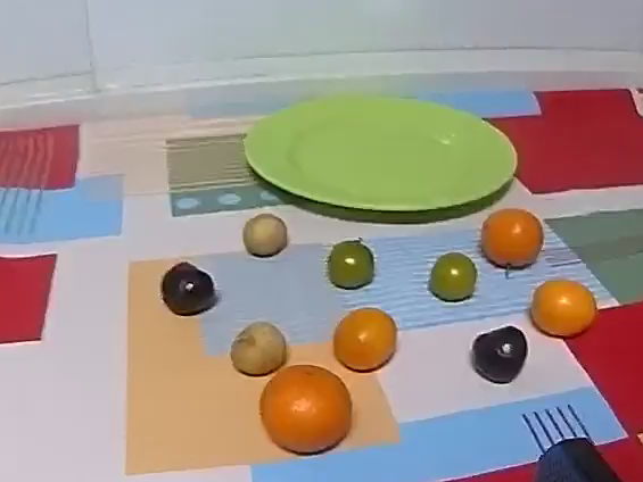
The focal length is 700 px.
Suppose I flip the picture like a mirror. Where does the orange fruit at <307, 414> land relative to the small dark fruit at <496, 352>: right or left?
right
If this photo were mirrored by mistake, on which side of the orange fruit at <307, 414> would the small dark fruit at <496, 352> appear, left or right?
left
